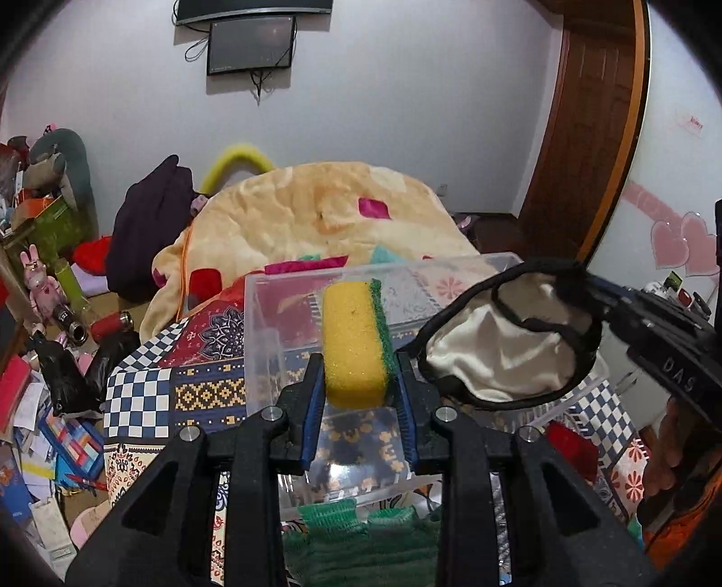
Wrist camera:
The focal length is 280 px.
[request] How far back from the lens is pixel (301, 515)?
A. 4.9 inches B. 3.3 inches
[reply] B.
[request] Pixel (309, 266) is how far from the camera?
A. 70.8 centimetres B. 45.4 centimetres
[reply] B.
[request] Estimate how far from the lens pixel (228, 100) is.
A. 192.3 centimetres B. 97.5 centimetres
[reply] B.
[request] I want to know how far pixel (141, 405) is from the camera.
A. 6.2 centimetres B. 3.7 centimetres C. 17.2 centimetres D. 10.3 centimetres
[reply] C.
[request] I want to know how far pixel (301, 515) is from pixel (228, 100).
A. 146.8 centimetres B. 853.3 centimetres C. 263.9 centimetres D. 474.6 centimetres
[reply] A.
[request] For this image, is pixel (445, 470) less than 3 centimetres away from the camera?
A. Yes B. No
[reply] B.
